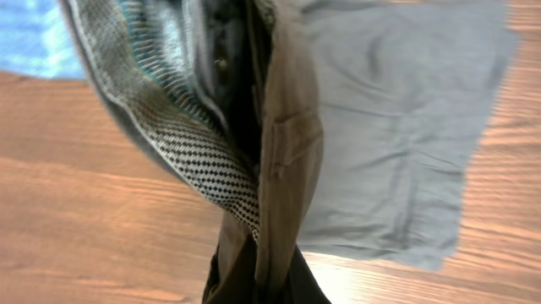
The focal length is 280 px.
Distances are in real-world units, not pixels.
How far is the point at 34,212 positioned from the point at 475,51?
2.076 feet

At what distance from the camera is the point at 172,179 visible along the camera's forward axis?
373mm

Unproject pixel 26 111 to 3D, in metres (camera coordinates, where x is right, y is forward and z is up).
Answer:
(-0.360, 0.398, 0.061)

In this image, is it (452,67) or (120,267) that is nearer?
(452,67)

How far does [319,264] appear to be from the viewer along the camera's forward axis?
13.95 inches

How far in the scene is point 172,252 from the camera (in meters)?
0.385

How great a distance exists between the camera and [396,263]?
1.112 feet

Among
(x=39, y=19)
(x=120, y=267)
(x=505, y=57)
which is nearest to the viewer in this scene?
(x=505, y=57)

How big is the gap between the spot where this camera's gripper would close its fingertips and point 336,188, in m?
0.258

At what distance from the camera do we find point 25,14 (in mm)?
341

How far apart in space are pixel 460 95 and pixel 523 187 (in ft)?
0.413

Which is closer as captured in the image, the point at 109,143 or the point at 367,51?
the point at 367,51

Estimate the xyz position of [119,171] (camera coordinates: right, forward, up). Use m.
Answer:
(-0.215, 0.384, -0.026)

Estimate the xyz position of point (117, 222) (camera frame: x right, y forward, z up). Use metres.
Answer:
(-0.223, 0.394, -0.101)

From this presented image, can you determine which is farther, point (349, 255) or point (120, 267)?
point (120, 267)

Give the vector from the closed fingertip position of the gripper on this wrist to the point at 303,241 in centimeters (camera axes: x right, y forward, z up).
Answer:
(4.1, 25.9, -8.0)

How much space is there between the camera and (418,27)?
305 mm

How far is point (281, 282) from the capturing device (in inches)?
2.56

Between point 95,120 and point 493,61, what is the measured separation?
0.501 m

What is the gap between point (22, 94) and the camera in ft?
1.298

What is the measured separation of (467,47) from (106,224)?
1.693 feet

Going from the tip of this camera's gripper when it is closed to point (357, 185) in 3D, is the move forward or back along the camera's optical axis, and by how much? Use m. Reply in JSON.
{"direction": "forward", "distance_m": 0.241}

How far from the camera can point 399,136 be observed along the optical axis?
32.2 cm

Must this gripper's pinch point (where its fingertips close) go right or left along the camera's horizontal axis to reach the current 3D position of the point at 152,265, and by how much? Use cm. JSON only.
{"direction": "left", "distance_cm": 17.1}

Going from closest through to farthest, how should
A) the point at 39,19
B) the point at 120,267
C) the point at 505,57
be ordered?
the point at 505,57 < the point at 39,19 < the point at 120,267

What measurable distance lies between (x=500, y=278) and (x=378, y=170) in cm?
19.2

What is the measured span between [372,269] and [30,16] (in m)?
0.536
